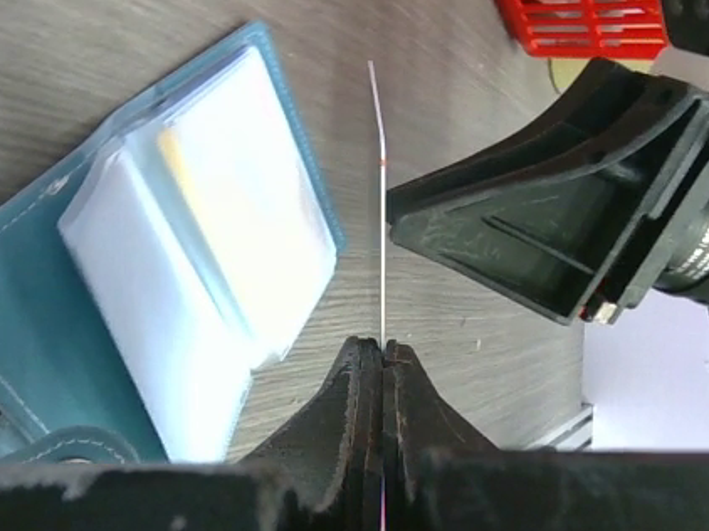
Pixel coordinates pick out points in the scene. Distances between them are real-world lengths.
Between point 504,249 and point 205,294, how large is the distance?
117mm

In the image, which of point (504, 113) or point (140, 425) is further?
point (504, 113)

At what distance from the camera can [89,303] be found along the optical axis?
187mm

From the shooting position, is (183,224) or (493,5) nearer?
(183,224)

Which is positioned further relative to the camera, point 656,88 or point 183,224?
point 656,88

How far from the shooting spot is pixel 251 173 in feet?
0.762

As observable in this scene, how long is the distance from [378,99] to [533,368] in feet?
1.086

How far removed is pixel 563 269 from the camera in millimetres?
263

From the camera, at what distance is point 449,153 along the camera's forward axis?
0.404 m

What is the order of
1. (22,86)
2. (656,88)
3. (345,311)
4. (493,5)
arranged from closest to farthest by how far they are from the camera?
1. (22,86)
2. (656,88)
3. (345,311)
4. (493,5)

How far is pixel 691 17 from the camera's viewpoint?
0.833 ft

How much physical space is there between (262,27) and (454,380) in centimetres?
25.5

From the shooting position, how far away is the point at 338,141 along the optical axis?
0.302 m

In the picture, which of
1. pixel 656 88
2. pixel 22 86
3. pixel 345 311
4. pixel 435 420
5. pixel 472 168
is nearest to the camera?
pixel 435 420

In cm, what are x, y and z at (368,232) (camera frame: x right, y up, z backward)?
(0.7, 1.6, -32.5)

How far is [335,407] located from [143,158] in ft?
0.398

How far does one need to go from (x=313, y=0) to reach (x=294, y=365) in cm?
15.4

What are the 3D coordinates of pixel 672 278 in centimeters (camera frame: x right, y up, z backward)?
(13.4, -0.5, -26.9)

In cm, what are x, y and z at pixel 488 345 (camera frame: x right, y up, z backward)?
(9.7, -5.8, -47.0)

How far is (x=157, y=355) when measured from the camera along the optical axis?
7.75 inches

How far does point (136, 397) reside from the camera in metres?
0.199

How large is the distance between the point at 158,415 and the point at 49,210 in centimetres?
6.5

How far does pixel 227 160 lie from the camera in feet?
0.725
